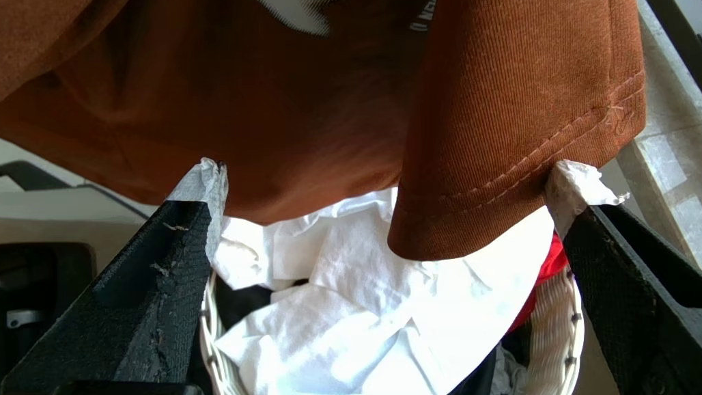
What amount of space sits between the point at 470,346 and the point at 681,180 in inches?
12.13

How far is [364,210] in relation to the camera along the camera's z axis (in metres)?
0.39

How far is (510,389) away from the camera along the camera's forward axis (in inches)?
17.81

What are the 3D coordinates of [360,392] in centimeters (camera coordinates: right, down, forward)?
(0.9, 16.7, 38.1)

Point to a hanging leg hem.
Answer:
[515,160]

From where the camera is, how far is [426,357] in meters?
0.38

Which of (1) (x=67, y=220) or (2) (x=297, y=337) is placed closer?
(2) (x=297, y=337)

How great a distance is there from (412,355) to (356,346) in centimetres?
5.0

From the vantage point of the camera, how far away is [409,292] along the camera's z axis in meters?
0.37

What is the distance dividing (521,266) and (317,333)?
0.615 ft

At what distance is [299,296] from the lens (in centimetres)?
42.6

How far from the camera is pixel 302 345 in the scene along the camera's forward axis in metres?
0.41

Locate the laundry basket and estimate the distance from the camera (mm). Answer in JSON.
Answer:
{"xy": [563, 365], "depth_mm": 386}

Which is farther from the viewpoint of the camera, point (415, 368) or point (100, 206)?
point (100, 206)

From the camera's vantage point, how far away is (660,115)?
506 millimetres

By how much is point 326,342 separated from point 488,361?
157 mm

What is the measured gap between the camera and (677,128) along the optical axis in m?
0.50

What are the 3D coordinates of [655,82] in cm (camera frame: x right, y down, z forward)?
(36.7, -13.9, 52.2)
